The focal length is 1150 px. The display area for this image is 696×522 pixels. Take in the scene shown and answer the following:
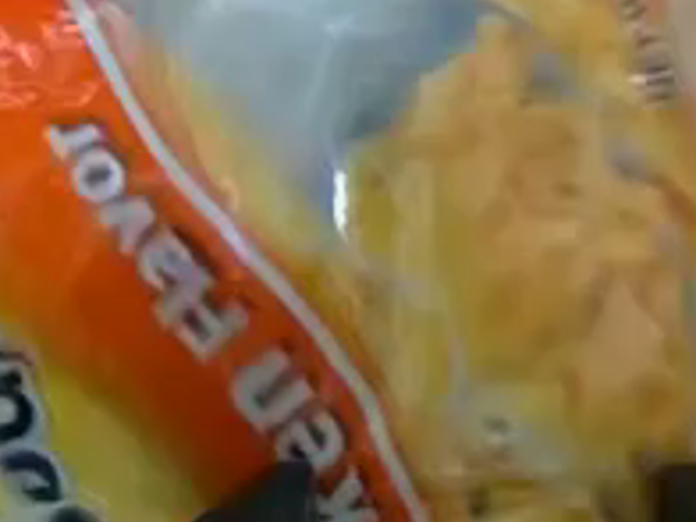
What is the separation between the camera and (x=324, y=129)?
0.359 ft

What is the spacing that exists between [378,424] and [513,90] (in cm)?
3.5

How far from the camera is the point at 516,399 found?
10.6 centimetres

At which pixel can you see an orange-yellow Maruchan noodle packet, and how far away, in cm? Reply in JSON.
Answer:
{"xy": [118, 332], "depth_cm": 10.4}

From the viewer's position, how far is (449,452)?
0.106 meters

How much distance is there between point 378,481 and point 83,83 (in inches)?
1.78

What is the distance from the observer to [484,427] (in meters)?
0.106

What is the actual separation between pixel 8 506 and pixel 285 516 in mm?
26

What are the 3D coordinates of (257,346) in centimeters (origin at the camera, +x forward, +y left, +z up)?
(10.5, 0.8, -0.8)

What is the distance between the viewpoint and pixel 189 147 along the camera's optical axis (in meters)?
0.107

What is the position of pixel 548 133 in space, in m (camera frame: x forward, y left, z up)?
(0.112, -0.019, 0.012)

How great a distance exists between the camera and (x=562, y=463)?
0.106 m

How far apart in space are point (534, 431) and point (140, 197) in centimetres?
4.2

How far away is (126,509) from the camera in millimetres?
103

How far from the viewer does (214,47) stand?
0.109m
